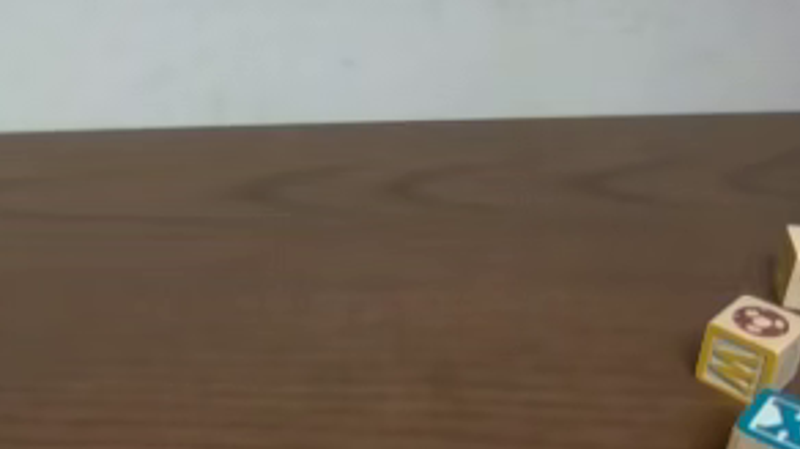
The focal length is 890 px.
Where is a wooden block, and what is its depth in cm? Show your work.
Pixel: (752, 343)
Edges: (731, 396), (773, 304)
Size in pixels = sqrt((773 - 731)**2 + (396 - 304)**2) = 101 px
Actual size ~ 4.1 cm
Depth = focal length * actual size / size in pixels = 890 * 4.1 / 101 = 36.1 cm
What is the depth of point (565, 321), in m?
0.411
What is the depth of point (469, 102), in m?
0.600
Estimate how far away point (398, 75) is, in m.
0.591
